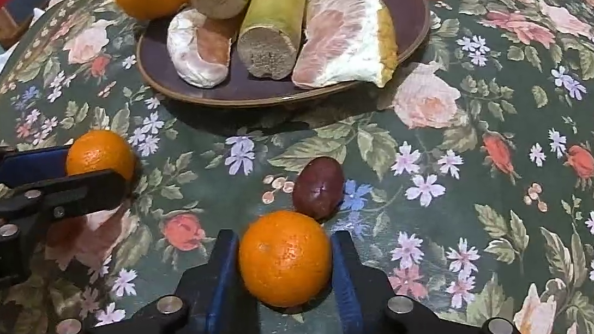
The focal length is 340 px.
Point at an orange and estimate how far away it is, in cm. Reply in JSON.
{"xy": [286, 247], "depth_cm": 10.4}
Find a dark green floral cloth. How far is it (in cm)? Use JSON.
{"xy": [513, 171], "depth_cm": 13.0}
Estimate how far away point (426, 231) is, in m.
0.122
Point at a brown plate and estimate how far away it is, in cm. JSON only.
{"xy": [240, 89], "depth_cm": 17.4}
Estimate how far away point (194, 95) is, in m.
0.169
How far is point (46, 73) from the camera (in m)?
0.229
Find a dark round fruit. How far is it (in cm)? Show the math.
Position in the image: (319, 183)
Opposite edges: (298, 176), (342, 198)
Size in the image = sqrt((342 - 298)**2 + (198 - 176)**2) = 49 px
Real size ~ 2.0 cm
Distance = focal length * real size / size in the image = 340 * 2.0 / 49 = 13.9 cm
